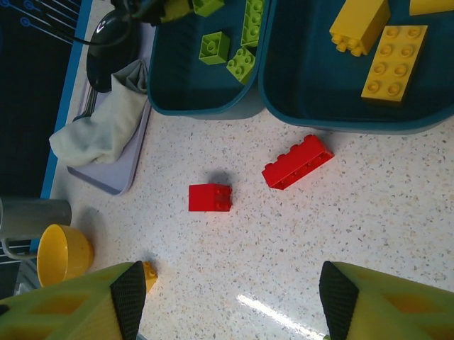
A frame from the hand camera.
**Turned a quarter turn counterclockwise, would the red lego near 306,156 sit above the green lego near 215,45 in the picture?
a) yes b) no**
a

**In the image, which direction should the red lego near 306,156 be nudged to increase its distance from the green lego near 215,45, left or right?
a) right b) left**
a

**Hand placement for shoving the orange lego near 401,42 toward the gripper: left or right side of it, from the camera's view?
a) left b) right**
b

**For the longest reach from an image edge to the orange lego near 401,42, should the arm enter from the left or right edge?
a) left b) right**
a

**If the gripper always grabs whichever remaining object is closest to the camera, would it grab the orange lego near 401,42 earlier than the green lego near 215,45?
a) no b) yes**
b

